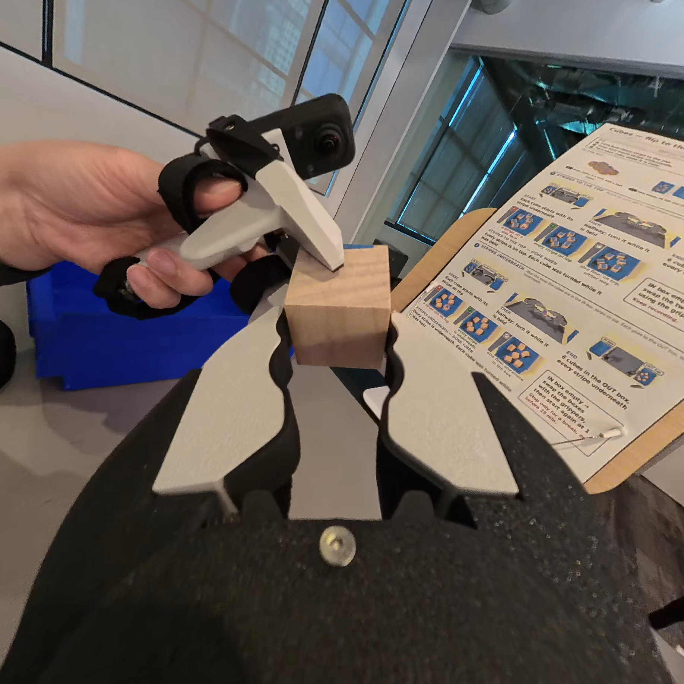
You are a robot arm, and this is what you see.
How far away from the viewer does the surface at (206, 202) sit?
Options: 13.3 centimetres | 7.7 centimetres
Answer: 13.3 centimetres
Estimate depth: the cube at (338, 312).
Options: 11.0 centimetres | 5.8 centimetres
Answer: 11.0 centimetres
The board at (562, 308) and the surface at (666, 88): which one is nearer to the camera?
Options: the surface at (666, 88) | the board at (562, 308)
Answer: the board at (562, 308)
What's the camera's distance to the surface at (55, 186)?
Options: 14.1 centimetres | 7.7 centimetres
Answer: 14.1 centimetres
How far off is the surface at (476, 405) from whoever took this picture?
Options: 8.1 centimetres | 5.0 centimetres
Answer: 8.1 centimetres
